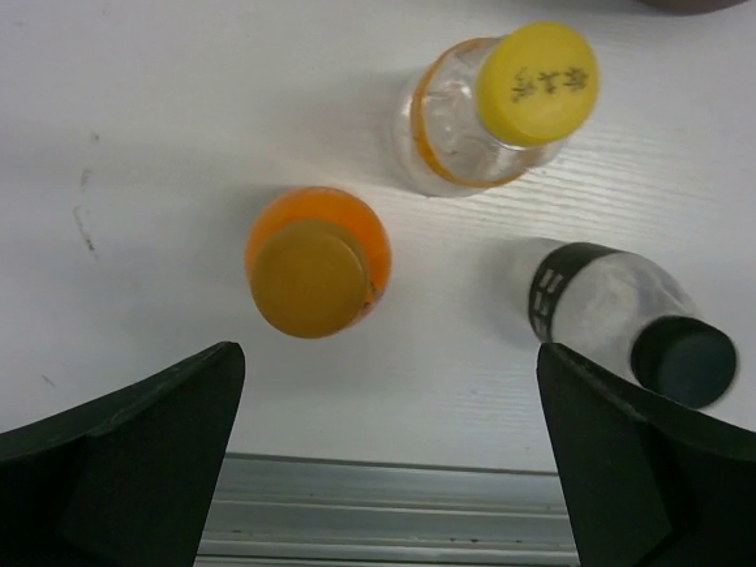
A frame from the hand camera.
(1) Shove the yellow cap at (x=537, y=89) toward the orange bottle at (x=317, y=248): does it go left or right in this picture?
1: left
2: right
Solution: 1
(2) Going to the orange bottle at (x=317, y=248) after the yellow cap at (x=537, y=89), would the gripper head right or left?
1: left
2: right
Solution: 1
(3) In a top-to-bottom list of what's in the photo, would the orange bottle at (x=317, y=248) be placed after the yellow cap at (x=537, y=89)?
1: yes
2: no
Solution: 1
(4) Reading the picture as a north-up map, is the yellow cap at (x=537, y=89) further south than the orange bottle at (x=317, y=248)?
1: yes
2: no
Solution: 2
